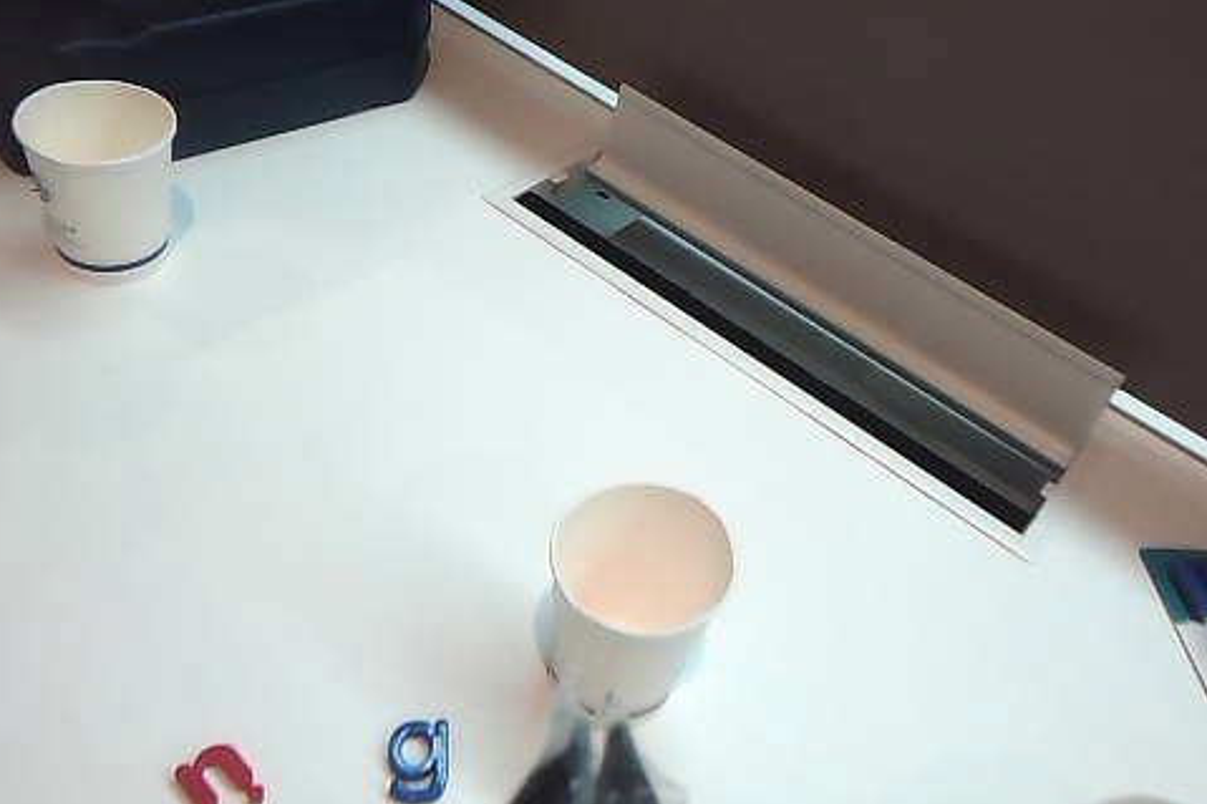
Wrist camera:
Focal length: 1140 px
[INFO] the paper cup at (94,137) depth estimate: 59.6 cm.
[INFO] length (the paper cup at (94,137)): 9.8 cm.
